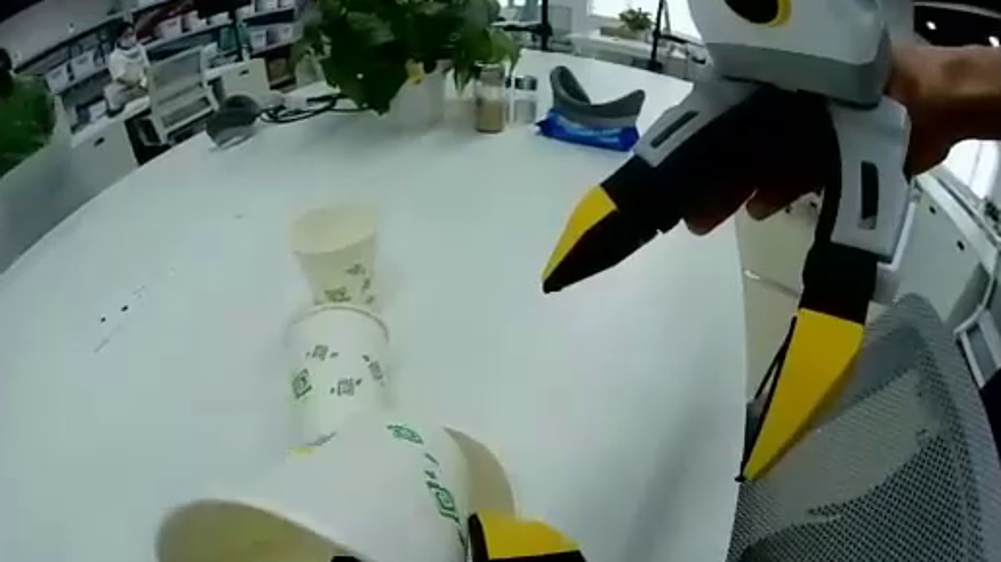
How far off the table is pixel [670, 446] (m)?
0.000 m
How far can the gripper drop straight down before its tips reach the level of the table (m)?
0.117 m
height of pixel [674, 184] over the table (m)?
0.175 m
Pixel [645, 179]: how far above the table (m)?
0.175 m
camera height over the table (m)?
0.240 m
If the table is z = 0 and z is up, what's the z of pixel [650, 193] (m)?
0.170 m
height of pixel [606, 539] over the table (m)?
0.000 m
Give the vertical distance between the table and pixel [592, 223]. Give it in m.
0.155 m
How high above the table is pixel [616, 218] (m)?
0.158 m
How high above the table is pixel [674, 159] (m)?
0.185 m
